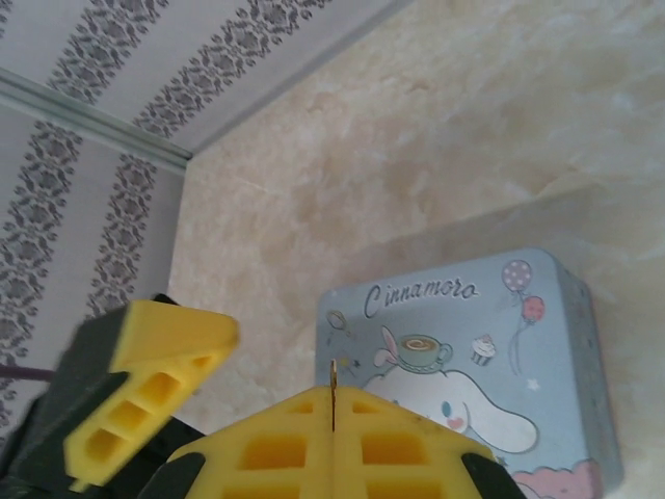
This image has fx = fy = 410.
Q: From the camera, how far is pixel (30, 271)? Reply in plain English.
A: 61.5 cm or so.
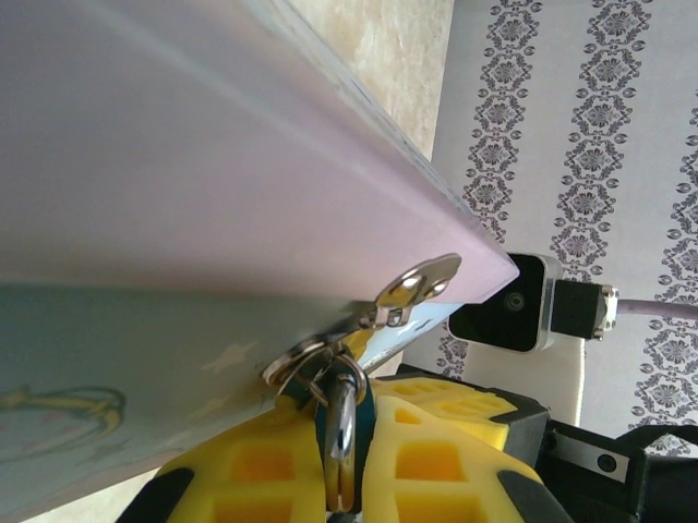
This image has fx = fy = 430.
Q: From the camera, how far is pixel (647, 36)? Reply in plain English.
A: 55.2 cm or so.
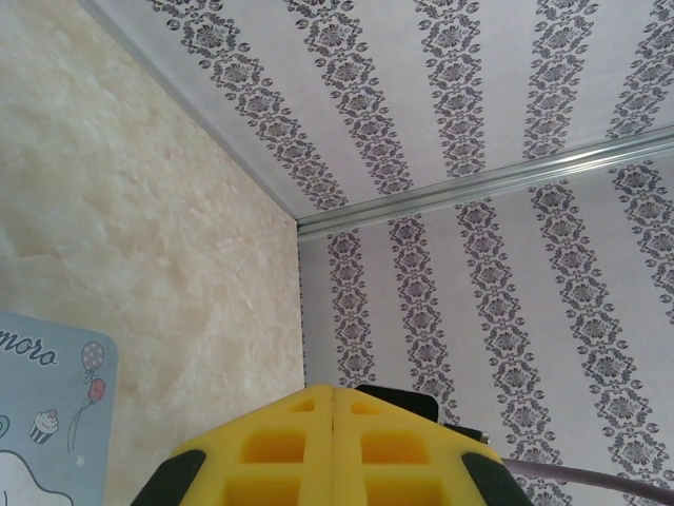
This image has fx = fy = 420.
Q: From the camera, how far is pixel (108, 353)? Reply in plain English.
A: 25.2 cm or so.
